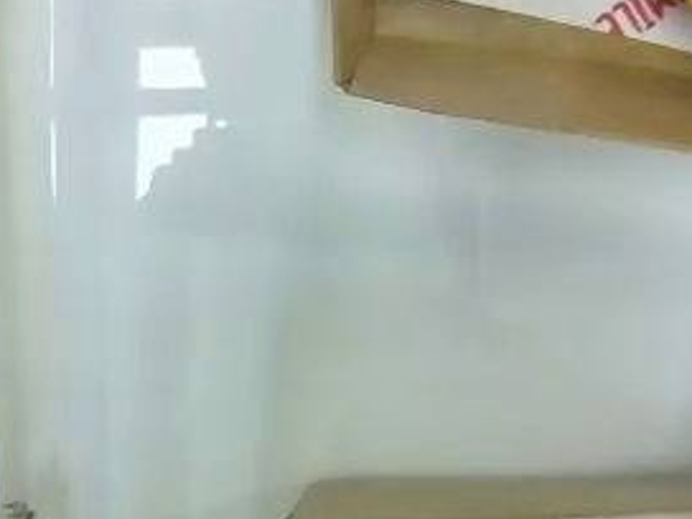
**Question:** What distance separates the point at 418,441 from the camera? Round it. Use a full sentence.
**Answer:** The camera is separated from the point at 418,441 by 17 cm.

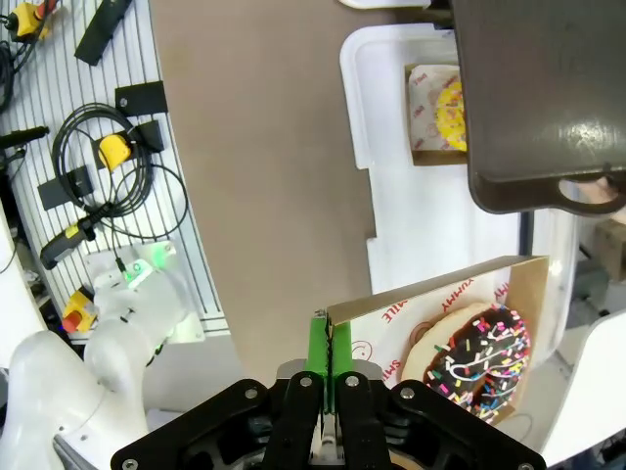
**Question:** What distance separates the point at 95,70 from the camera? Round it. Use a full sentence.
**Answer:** The camera is separated from the point at 95,70 by 53 cm.

